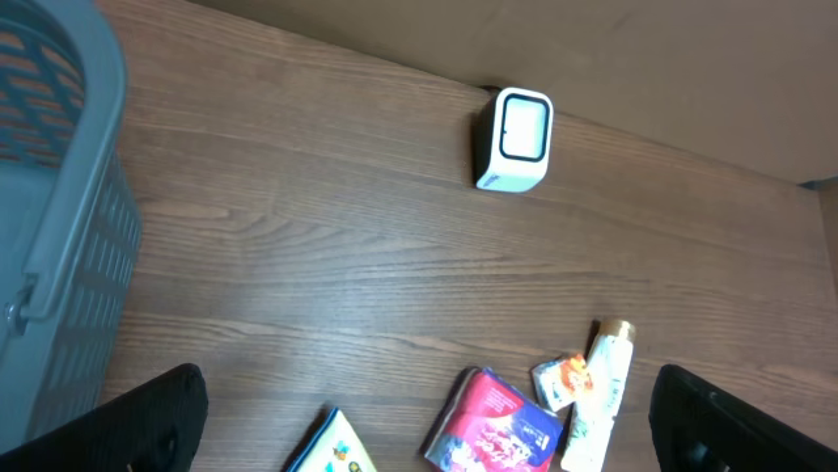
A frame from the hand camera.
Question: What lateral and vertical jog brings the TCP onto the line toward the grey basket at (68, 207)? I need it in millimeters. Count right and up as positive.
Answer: [-157, 1]

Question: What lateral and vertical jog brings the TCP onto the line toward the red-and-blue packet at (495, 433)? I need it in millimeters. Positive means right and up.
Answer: [84, -336]

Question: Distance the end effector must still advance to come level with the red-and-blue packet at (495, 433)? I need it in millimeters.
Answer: 261

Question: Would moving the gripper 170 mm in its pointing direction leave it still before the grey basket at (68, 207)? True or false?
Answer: False

